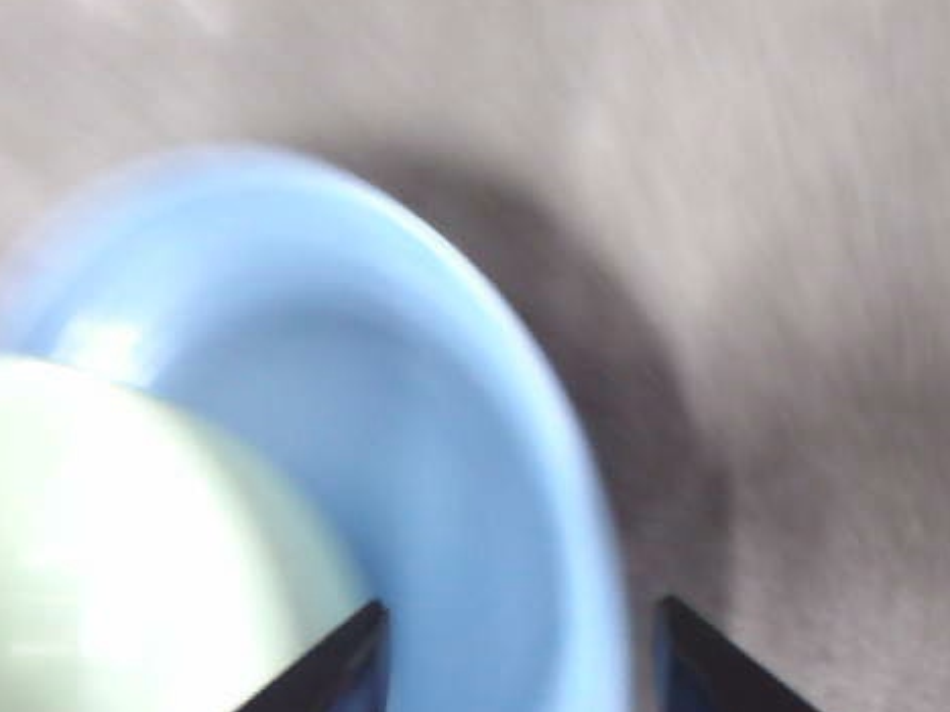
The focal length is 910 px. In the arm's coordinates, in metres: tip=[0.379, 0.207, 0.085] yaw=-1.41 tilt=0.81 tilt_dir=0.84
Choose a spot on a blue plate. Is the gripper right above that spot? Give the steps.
Blue plate: pixel (249, 285)
Spot straight below the gripper: (641, 629)
Offset right in the image ~ -0.102 m
Offset up in the image ~ 0.080 m
Image right, in the arm's axes = (cos(yaw), sin(yaw)) = (cos(-1.41), sin(-1.41)) = (0.160, -0.987)
Image up, in the arm's axes = (-sin(yaw), cos(yaw)) = (0.987, 0.160)
Move = offset right * image right + offset up * image up = -0.102 * (0.160, -0.987) + 0.080 * (0.987, 0.160) = (0.063, 0.113) m
New position = tip + move = (0.379, 0.207) + (0.063, 0.113) = (0.442, 0.320) m
Length of the move = sqrt(0.063**2 + 0.113**2) = 0.129 m
Lined up (within 0.02 m)? 0.129 >= 0.02, so no
